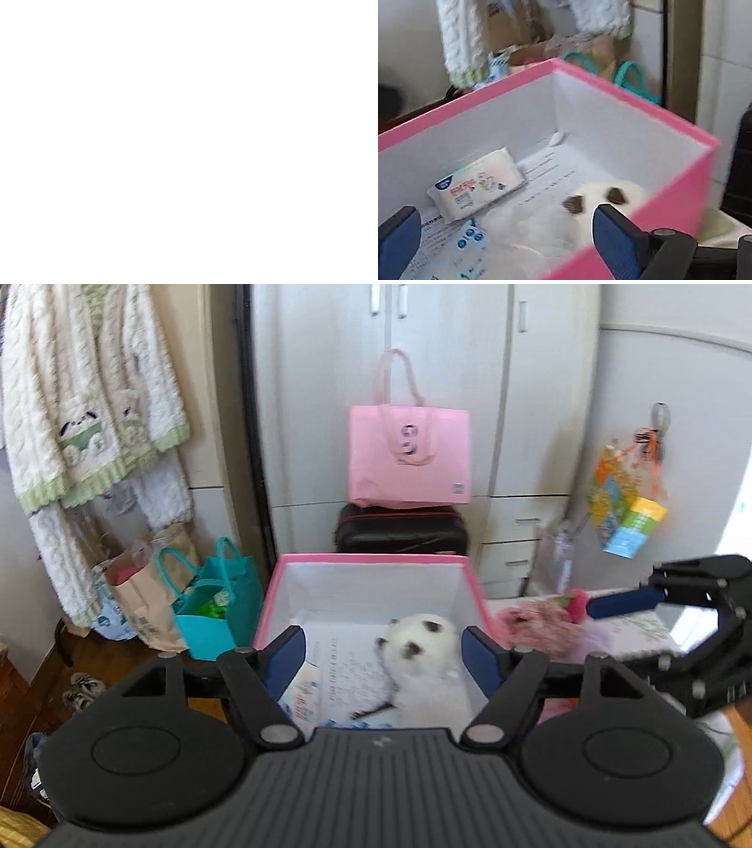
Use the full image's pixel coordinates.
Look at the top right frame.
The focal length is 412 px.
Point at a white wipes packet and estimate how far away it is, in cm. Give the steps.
Pixel: (477, 184)
Edges: (436, 208), (516, 163)
Size in the image = √((516 - 436)² + (208 - 163)²) = 92 px
Real size ≈ 9.1 cm
Depth = focal length × real size / size in the image = 412 × 9.1 / 92 = 40.8 cm
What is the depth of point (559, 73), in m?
0.422
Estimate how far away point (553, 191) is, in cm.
41.4
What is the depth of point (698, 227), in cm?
34.0
